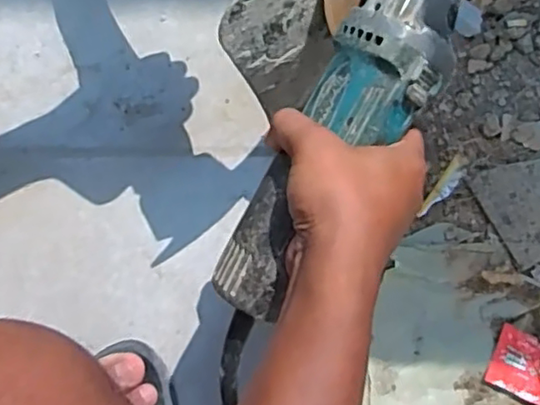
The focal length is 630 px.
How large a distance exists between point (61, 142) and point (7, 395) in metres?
0.440

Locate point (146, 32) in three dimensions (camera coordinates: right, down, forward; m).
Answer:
(-0.115, -0.162, 0.603)

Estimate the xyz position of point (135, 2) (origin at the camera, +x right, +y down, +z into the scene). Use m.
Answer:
(-0.127, -0.194, 0.611)

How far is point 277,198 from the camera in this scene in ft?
1.251

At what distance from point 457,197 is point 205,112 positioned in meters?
0.309

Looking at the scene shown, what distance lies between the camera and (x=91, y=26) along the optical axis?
61.0 centimetres

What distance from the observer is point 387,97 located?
1.203 feet

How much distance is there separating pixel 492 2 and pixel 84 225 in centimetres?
53.7

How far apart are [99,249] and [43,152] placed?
0.346ft

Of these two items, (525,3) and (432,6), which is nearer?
(432,6)

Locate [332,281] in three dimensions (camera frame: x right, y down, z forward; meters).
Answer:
(0.033, 0.038, 0.323)

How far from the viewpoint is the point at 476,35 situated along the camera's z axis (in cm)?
74.1

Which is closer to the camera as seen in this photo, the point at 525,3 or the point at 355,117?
the point at 355,117

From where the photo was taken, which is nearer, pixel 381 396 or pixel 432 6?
pixel 432 6

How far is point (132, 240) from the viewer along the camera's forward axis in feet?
1.849

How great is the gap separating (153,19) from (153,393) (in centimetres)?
33.1

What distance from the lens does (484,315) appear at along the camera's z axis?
682 millimetres

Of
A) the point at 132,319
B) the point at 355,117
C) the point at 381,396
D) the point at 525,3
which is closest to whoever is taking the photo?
the point at 355,117

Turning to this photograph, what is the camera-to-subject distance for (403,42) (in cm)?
35.4

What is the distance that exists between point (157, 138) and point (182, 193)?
5.6 centimetres

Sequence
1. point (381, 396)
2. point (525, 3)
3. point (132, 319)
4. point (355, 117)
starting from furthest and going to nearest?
point (525, 3) > point (381, 396) > point (132, 319) > point (355, 117)

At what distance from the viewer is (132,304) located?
0.554 m

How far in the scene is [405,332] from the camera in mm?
671
